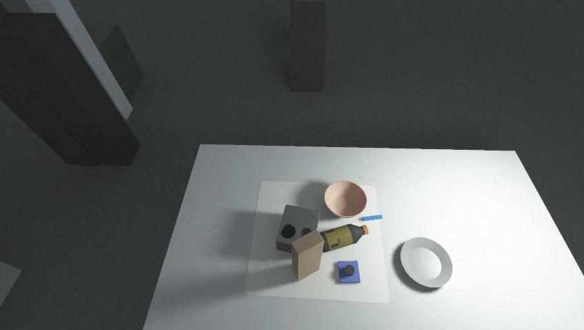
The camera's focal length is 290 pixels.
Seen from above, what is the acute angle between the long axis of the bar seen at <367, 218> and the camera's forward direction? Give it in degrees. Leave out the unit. 84
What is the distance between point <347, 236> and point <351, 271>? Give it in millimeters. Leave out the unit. 101
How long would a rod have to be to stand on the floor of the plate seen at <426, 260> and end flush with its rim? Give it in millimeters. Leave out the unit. 18
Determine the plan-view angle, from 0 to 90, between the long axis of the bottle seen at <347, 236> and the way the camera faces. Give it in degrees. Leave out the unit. 75
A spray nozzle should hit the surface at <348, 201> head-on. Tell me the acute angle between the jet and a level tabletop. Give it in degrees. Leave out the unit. 88
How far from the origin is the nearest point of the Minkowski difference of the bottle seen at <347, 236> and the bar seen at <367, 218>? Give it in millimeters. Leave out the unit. 35
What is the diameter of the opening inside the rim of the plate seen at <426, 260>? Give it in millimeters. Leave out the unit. 150
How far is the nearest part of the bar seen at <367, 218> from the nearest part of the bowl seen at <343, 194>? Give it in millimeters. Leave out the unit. 20
